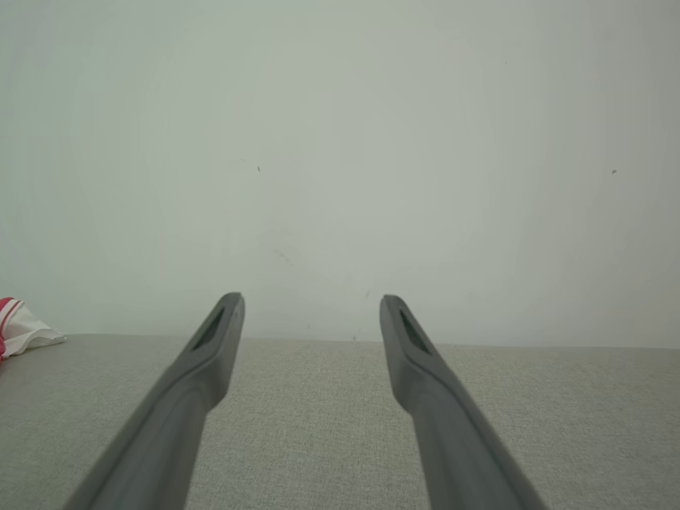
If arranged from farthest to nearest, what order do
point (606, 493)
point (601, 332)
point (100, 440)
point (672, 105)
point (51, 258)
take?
point (51, 258), point (601, 332), point (672, 105), point (100, 440), point (606, 493)

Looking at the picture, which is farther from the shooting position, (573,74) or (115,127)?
(115,127)

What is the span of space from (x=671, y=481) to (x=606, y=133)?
440mm

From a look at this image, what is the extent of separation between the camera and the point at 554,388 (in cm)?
34.9

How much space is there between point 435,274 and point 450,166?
17.8cm

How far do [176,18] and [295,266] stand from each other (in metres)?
0.465

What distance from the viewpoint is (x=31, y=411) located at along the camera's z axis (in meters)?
0.333

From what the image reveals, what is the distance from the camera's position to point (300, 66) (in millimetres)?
544

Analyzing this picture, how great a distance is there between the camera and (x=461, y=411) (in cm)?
6.9

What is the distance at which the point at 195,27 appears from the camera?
21.74 inches

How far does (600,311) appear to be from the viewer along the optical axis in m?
0.573

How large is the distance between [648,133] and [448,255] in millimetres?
314

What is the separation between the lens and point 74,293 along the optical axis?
0.761 meters

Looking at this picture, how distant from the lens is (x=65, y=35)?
1.930 feet

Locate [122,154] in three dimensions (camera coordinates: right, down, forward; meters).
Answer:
(-0.419, -0.193, 0.640)

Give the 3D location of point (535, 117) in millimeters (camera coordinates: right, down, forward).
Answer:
(278, -195, 510)

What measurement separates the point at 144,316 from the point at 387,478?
676 mm

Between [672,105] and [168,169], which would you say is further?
[168,169]

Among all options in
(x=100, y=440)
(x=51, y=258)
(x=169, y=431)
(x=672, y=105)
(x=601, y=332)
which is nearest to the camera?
(x=169, y=431)

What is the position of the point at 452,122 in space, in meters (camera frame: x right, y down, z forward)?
(0.167, -0.198, 0.530)

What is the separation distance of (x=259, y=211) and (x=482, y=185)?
1.221ft

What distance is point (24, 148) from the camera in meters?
0.672

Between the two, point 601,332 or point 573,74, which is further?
point 601,332
